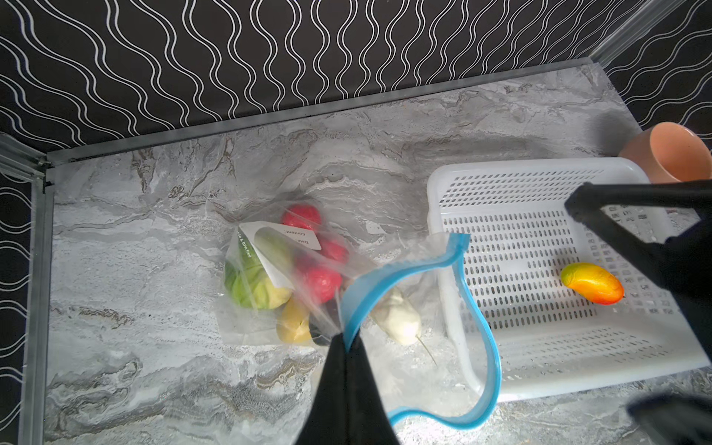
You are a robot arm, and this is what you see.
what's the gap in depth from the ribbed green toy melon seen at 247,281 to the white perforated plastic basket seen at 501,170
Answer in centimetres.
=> 5.4 centimeters
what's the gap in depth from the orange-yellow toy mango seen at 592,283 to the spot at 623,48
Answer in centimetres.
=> 20.7 centimeters
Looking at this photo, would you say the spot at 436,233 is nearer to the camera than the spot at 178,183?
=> Yes
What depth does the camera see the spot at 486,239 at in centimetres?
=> 42.7 centimeters
